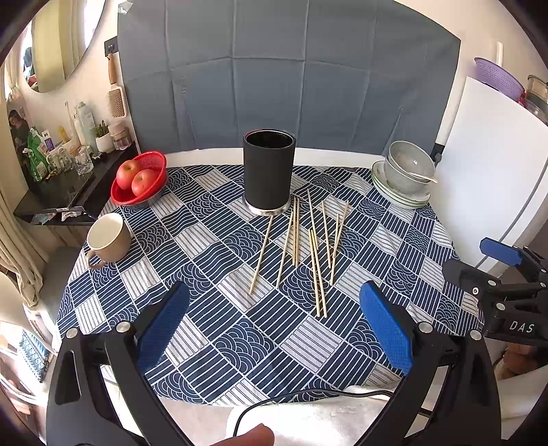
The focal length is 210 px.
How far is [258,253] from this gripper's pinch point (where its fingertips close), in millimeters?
283

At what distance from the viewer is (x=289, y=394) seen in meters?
0.233

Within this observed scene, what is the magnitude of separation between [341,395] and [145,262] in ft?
1.414

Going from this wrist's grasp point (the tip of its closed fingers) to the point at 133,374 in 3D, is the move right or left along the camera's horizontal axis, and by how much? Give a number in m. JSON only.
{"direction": "left", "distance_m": 0.045}

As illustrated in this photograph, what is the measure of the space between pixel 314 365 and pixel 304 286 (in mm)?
144

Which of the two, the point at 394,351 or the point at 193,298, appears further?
the point at 193,298

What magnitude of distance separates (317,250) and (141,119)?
27.66 inches

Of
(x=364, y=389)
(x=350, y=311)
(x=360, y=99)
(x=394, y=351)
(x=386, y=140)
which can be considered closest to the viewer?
(x=394, y=351)

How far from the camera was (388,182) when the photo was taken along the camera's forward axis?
0.544 metres

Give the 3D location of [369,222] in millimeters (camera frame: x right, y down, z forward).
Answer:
(236, -2, 483)

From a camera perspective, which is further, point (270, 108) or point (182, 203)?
point (270, 108)

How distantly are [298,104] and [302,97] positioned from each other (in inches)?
1.07

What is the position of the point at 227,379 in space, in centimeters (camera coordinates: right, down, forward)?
(-6.8, 23.2, 24.7)

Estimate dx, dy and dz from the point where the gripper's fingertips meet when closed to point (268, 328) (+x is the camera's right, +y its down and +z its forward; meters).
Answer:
(-0.007, 0.133, 0.179)

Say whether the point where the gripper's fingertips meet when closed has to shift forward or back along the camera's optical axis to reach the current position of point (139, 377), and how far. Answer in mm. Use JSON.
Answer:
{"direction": "back", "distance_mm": 87}

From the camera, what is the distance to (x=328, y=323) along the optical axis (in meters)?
0.317

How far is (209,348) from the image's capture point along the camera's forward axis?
0.914ft

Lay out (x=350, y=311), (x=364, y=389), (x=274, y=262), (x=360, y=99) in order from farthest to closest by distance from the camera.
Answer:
(x=360, y=99) → (x=274, y=262) → (x=350, y=311) → (x=364, y=389)

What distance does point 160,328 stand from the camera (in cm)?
7.6

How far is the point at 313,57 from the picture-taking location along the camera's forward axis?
46.6 cm

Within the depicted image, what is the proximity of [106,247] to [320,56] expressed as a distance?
716 mm

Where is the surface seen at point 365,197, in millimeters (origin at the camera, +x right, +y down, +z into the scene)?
(257, -71, 549)

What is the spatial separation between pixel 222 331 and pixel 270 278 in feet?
0.425

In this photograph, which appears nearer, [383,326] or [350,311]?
[383,326]

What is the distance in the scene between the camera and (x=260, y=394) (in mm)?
234

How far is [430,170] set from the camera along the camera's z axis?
475mm

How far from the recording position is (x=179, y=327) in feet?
0.971
